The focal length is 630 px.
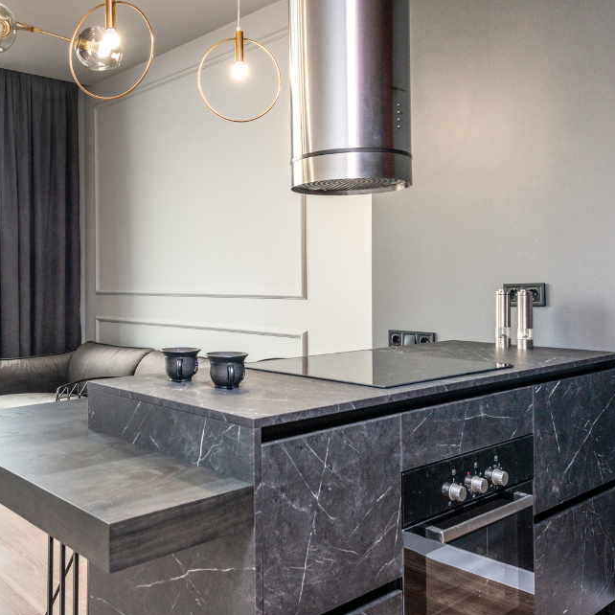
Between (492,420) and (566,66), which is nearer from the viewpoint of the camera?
(492,420)

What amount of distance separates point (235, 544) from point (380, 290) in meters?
1.71

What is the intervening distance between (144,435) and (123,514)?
42cm

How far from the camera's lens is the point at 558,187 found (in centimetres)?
220

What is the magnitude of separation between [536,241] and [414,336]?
0.61 metres

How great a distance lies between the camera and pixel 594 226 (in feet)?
6.95

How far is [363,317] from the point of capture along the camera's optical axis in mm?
2939

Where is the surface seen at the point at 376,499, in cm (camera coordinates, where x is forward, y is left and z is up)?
(132, -15, -40)

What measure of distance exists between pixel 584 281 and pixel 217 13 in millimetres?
2448

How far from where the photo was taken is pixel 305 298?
3.23m

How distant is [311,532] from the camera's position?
1193 millimetres

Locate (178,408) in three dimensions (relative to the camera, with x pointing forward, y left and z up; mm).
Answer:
(1258, 259, -203)

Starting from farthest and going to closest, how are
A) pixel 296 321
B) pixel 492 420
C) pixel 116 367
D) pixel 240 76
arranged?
pixel 116 367
pixel 296 321
pixel 240 76
pixel 492 420

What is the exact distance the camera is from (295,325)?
3289 millimetres

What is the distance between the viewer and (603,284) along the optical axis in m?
2.10

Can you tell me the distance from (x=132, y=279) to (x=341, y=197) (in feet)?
6.51

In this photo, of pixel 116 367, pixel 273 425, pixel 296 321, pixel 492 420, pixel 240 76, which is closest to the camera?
pixel 273 425

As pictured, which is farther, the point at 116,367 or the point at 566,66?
the point at 116,367

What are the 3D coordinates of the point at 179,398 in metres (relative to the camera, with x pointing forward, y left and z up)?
(1.31, 0.27, -0.19)

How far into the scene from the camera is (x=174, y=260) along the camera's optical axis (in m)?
4.01

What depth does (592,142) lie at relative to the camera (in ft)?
6.95

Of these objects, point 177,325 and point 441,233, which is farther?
point 177,325

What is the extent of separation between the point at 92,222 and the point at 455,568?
400 cm
